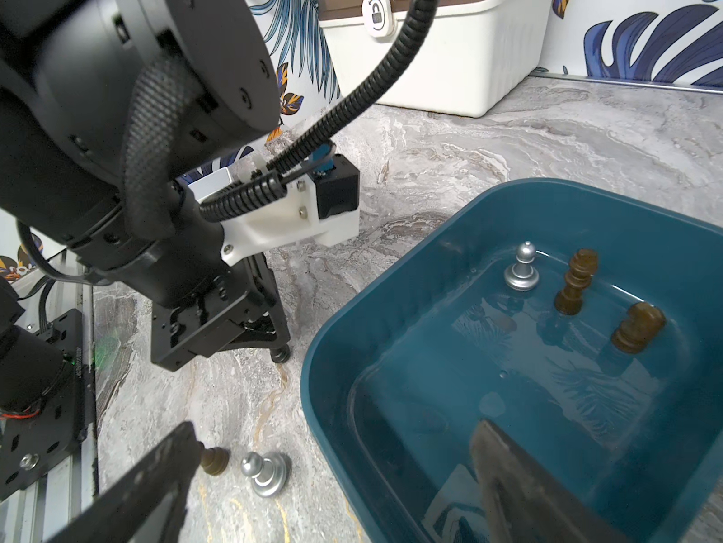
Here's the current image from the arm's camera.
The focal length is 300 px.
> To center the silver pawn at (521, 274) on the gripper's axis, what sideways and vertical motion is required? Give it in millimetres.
In the end effector's frame, pointing the fingers straight at the silver pawn at (521, 274) calls for a shift of 147 mm to the right and 28 mm down.
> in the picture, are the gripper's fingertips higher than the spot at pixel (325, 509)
Yes.
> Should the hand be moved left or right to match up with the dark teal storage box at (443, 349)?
Easy: right.
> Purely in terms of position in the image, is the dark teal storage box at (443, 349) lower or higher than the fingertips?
The dark teal storage box at (443, 349) is higher in the image.
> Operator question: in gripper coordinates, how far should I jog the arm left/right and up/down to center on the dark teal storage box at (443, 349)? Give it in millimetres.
To center the dark teal storage box at (443, 349) on the tool axis, the gripper moves 81 mm to the right and 72 mm down.
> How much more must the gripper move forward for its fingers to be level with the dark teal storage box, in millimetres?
About 122 mm.
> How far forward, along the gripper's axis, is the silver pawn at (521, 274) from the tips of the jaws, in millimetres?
Approx. 156 mm.
